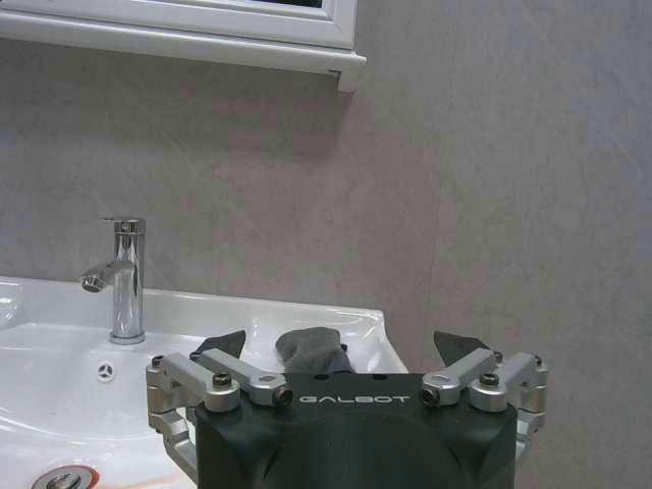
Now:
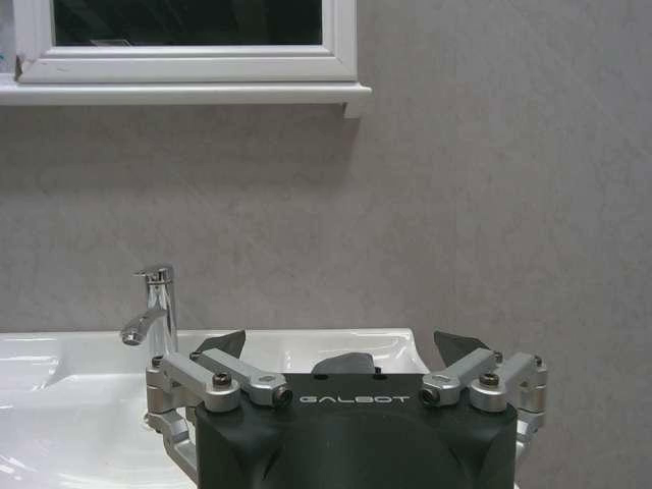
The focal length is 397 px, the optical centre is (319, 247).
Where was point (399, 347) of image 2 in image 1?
[368, 327]
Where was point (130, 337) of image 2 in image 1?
[91, 282]
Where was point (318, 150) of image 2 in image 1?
[307, 120]
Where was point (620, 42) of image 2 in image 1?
[620, 47]
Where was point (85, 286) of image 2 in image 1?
[53, 234]
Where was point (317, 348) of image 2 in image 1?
[285, 320]
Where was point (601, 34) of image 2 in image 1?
[602, 36]
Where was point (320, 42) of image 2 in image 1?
[319, 5]
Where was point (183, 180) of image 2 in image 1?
[167, 136]
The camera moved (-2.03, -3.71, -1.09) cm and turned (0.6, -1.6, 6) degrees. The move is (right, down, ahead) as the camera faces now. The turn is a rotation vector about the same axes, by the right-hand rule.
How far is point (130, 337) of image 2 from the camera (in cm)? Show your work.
In image 1: (91, 282)
Lens distortion: small
Without the rotation = (91, 282) rotated by (-0.6, 1.6, -6) degrees = (110, 308)
Parallax in y = 308 - 337 = -29 px
Pixels from centre = 308 - 247 = 61 px
Depth = (focal length * move down - pixels from centre * move ahead) / parallax = (397 * (-3.71) - 61 * (-1.09)) / (-29) = (-1472.87 - (-66.49)) / (-29) = -1406.38 / (-29) = 48.5 cm
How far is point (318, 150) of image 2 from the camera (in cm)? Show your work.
In image 1: (307, 120)
Lens distortion: small
Without the rotation = (307, 120) rotated by (-0.6, 1.6, -6) degrees = (305, 126)
Parallax in y = 126 - 150 = -24 px
Pixels from centre = 126 - 247 = -121 px
Depth = (focal length * move down - pixels from centre * move ahead) / parallax = (397 * (-3.71) - (-121) * (-1.09)) / (-24) = (-1472.87 - 131.89) / (-24) = -1604.76 / (-24) = 66.9 cm
